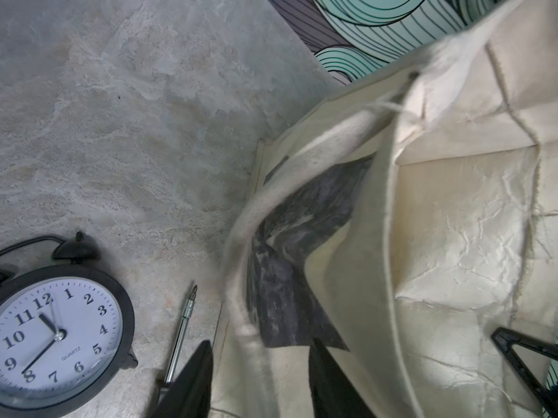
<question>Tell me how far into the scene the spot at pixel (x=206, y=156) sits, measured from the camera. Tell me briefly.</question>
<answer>Around 32.1 cm.</answer>
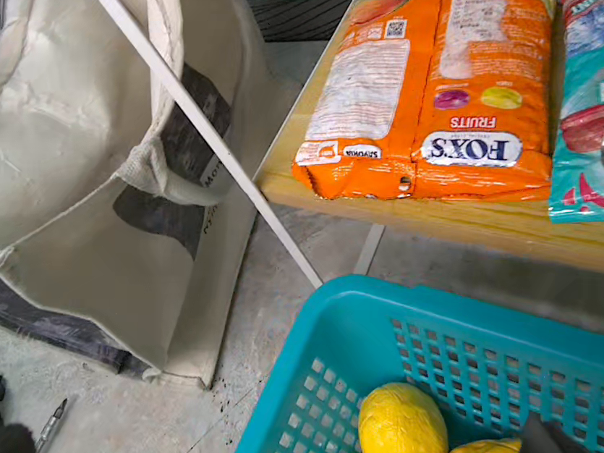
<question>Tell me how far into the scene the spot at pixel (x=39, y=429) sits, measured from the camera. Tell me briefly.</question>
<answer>Around 47.9 cm.</answer>
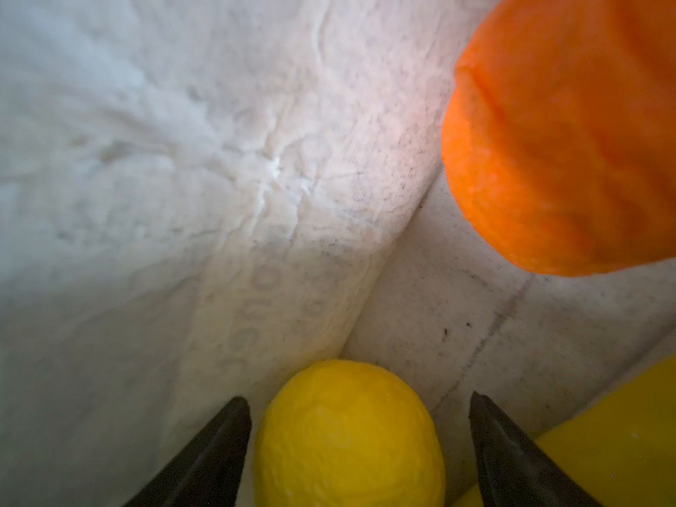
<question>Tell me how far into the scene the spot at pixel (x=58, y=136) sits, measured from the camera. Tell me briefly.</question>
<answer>Around 4.3 cm.</answer>
